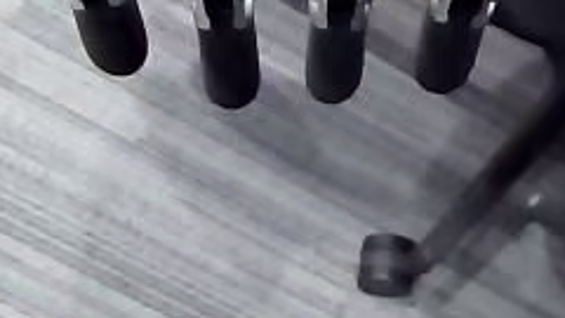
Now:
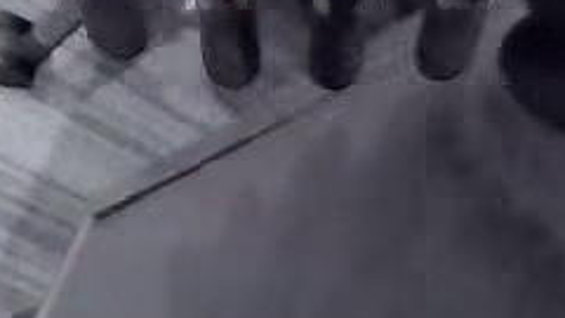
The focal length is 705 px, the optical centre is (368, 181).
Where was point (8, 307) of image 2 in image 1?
out of view
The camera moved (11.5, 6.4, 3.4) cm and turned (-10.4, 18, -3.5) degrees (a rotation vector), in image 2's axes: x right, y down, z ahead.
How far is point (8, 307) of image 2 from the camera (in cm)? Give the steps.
Match in image 1: out of view, so can't triangulate
Depth: about 60.0 cm
